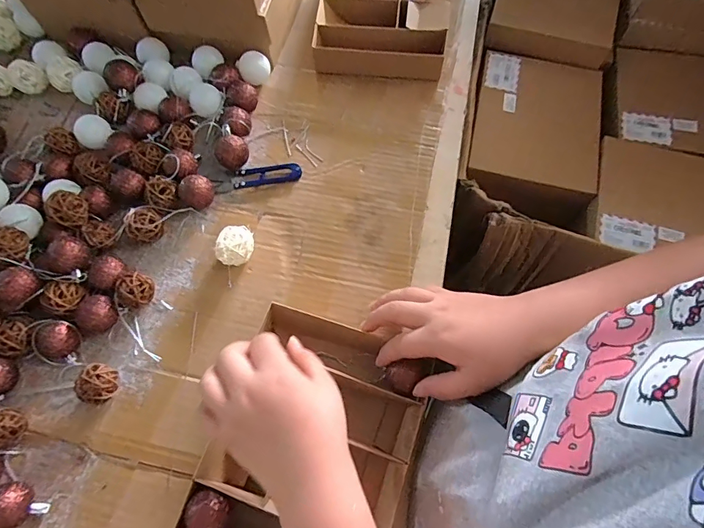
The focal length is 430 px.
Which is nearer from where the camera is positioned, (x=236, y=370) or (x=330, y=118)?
(x=236, y=370)

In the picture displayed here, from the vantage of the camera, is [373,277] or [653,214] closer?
[373,277]

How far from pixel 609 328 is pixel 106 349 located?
445 mm

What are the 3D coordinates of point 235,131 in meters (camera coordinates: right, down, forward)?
(-0.135, -0.154, 0.494)

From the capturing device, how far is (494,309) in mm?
354

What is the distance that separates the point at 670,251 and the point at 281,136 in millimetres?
420

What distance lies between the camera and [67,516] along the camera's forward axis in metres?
0.380

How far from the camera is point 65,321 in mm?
422

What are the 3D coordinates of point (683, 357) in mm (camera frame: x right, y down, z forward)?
(165, 47, 211)

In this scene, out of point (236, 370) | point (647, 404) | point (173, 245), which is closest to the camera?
point (647, 404)

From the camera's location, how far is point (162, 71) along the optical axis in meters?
0.529

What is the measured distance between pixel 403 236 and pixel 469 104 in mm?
219

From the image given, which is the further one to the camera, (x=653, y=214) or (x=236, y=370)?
(x=653, y=214)

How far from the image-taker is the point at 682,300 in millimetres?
238

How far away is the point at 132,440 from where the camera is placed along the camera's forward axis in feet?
1.316

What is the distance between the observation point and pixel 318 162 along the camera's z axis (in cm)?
51.2

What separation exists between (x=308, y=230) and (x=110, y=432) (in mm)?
277

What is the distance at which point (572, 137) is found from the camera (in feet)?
1.856

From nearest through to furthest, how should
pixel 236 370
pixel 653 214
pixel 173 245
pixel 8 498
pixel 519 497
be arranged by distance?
pixel 519 497
pixel 236 370
pixel 8 498
pixel 173 245
pixel 653 214

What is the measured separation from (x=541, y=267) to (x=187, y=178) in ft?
1.429

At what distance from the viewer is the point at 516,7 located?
600mm

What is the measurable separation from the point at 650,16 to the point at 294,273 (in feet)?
1.949

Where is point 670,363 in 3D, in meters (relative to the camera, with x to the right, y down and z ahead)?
(0.161, 0.050, 0.215)
